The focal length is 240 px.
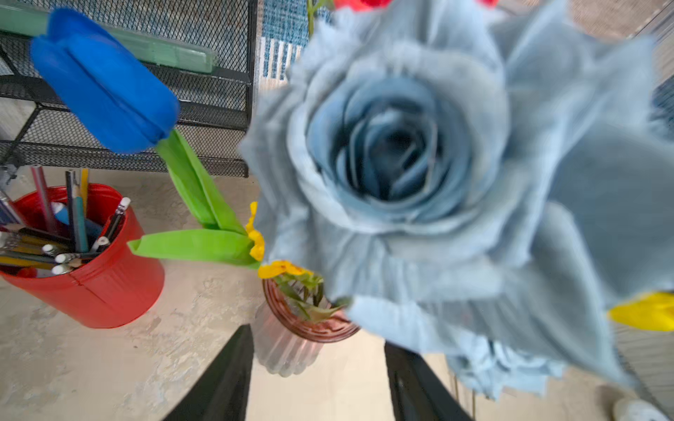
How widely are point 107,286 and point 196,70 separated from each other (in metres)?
0.229

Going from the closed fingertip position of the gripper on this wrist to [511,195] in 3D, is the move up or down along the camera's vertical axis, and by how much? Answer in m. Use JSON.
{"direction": "up", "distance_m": 0.052}

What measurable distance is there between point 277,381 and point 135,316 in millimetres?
207

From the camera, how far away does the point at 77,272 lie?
0.206m

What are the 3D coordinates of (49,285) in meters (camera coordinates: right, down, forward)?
(-0.238, 0.065, 0.202)

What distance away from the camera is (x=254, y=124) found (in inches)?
2.63

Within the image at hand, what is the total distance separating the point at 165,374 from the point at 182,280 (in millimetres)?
114

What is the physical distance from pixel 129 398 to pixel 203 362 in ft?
0.260

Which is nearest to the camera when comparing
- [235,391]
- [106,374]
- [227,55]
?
[235,391]

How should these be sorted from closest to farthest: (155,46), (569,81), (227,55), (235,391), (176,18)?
(569,81) < (235,391) < (155,46) < (176,18) < (227,55)

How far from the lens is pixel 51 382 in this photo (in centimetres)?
26.7

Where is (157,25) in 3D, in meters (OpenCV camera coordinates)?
(-0.229, -0.229, 0.320)

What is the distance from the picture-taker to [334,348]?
0.364m

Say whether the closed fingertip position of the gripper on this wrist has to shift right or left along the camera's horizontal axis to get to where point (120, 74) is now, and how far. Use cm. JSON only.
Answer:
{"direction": "left", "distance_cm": 7.3}

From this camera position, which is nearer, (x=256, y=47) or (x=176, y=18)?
(x=176, y=18)

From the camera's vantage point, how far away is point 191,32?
0.335m

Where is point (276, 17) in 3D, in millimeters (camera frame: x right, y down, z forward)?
(-75, -264, 354)

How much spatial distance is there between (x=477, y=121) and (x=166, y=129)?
0.110 metres

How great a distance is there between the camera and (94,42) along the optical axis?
0.079 meters

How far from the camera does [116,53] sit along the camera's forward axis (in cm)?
8.3

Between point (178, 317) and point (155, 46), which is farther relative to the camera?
point (178, 317)

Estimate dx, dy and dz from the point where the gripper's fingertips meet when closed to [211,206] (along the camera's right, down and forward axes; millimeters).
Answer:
(-62, -49, 33)

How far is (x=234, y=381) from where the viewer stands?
74 mm

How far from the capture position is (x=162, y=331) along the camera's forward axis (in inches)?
12.63

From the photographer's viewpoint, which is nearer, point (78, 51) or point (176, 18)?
point (78, 51)

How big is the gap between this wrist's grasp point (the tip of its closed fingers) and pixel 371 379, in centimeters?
33.2
